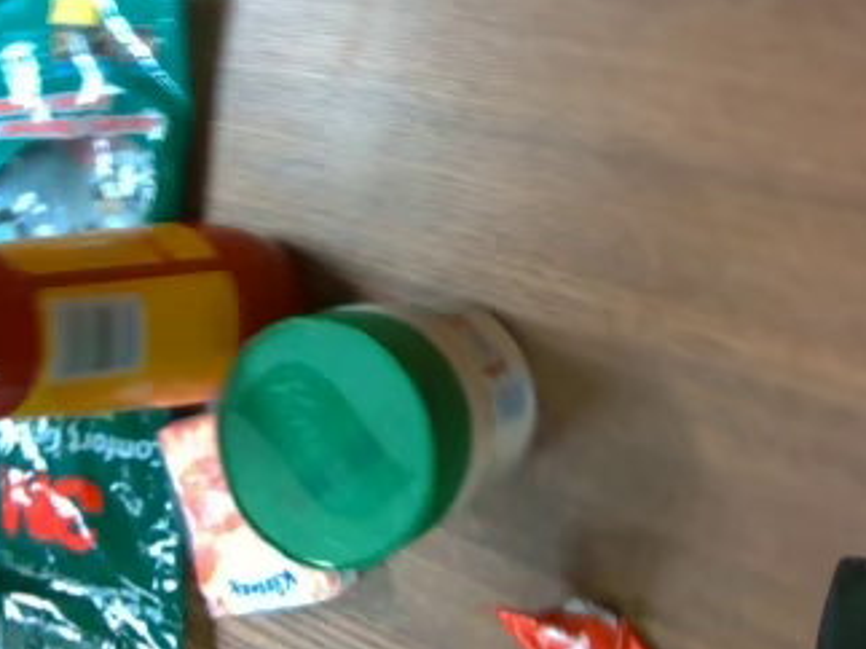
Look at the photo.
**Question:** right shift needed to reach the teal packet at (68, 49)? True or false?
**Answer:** false

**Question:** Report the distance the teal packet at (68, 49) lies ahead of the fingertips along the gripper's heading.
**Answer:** Close to 274 mm.

